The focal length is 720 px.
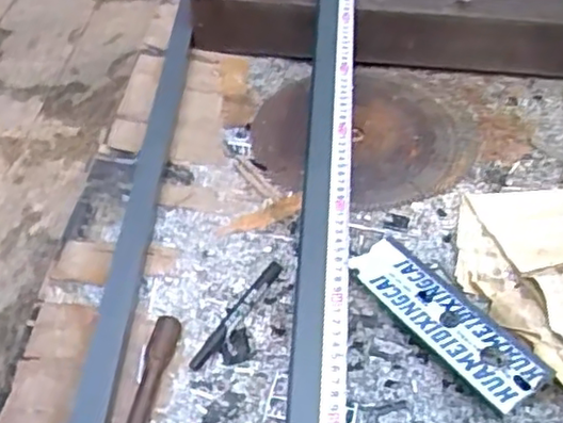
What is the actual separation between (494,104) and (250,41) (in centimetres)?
32.4

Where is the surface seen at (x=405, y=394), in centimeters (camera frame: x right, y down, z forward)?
(10.7, 15.9, 62.0)

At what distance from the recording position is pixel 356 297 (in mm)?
695

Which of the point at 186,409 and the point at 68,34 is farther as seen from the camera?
the point at 68,34

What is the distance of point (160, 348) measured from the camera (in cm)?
62.6

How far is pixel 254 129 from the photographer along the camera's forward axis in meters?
0.859

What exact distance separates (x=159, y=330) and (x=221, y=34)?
451 mm

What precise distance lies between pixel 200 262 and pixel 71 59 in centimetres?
155.5

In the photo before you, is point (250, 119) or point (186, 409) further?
point (250, 119)

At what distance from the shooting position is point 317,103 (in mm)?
747

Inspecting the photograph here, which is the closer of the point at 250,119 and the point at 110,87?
the point at 250,119

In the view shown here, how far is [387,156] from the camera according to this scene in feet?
2.713

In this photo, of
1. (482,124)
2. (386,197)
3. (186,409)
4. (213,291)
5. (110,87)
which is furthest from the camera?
(110,87)

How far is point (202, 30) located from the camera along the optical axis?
0.941 meters

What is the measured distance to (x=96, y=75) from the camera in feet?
6.675

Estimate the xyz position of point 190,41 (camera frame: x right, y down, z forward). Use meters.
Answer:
(-0.120, -0.225, 0.944)

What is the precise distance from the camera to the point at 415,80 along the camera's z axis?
0.935m

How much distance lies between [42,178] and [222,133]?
42.84 inches

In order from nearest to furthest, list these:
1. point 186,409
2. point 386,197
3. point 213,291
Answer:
point 186,409 → point 213,291 → point 386,197

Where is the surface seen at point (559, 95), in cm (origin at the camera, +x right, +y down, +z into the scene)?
(35.9, -15.0, 91.9)

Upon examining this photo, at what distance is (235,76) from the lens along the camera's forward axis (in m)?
0.936

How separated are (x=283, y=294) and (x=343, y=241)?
5.05 inches

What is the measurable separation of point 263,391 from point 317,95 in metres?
0.316
